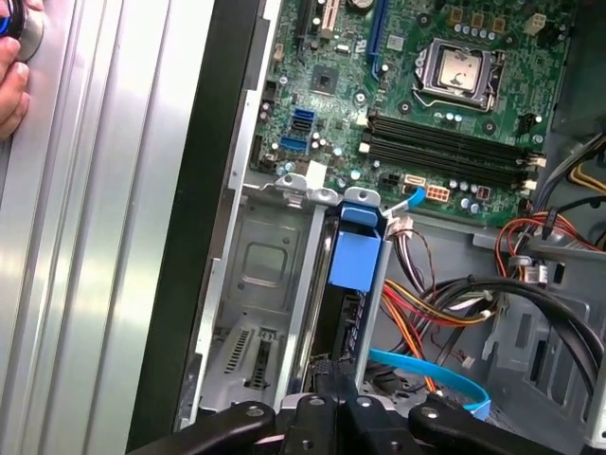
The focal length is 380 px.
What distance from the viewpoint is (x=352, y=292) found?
186 millimetres

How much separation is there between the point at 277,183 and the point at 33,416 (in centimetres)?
33.9

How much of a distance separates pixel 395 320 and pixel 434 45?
22.9cm

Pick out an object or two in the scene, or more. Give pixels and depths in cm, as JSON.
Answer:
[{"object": "disk", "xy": [358, 261], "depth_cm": 18.0}]

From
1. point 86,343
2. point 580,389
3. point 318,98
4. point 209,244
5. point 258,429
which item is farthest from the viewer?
point 86,343

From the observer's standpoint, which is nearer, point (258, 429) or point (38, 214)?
point (258, 429)

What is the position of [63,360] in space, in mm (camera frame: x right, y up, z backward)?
(-216, -116, -335)

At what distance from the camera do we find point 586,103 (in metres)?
0.295

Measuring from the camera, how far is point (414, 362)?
0.226 meters

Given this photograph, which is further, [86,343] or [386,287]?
[86,343]

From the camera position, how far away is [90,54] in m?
0.327

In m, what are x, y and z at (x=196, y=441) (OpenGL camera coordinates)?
(-0.027, -0.052, -0.093)

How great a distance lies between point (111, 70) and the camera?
32.8 centimetres

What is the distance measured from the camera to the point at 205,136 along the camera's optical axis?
160 mm

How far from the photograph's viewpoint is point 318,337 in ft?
0.610

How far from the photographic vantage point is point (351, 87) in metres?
0.315

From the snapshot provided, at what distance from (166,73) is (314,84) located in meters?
0.133

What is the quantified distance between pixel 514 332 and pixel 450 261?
78 millimetres
